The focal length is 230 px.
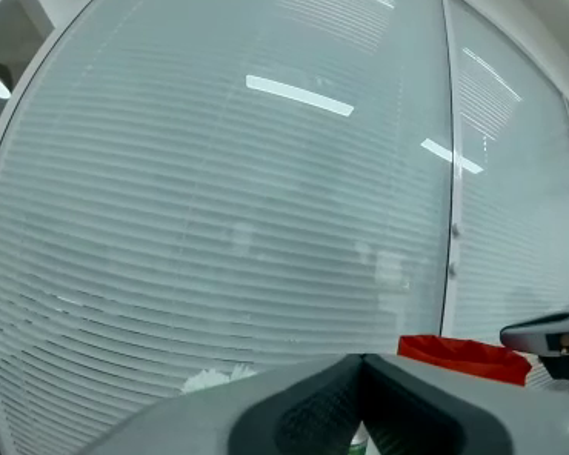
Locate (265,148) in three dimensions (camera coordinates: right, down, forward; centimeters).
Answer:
(-3.9, -14.4, 43.2)

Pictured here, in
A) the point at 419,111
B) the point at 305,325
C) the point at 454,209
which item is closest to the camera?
the point at 305,325

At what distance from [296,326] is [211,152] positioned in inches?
13.24

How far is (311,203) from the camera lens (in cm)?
42.4

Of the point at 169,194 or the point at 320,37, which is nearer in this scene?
the point at 169,194

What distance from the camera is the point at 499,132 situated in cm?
51.0

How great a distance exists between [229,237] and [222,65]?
0.353 metres

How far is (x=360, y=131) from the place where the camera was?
1.500ft

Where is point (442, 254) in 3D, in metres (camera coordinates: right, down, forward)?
(0.343, 0.057, 0.428)

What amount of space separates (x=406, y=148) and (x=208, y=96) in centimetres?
42.7

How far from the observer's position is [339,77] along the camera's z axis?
1.552 feet

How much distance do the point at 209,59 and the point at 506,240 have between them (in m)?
0.867

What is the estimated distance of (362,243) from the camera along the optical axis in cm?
41.9

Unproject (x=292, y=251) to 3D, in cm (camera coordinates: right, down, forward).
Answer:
(1.4, 4.1, 40.8)

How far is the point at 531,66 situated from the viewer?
653mm

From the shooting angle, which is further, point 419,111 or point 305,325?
point 419,111

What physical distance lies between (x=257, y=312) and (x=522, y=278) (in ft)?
2.434

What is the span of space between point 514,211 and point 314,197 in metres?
0.621

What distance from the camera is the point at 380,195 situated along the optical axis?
0.438 m

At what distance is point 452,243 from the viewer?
0.424 metres

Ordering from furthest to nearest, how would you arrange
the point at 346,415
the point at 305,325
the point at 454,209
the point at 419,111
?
the point at 419,111 > the point at 454,209 > the point at 305,325 > the point at 346,415

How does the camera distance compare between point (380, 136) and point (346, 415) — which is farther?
point (380, 136)

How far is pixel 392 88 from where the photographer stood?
48.6cm
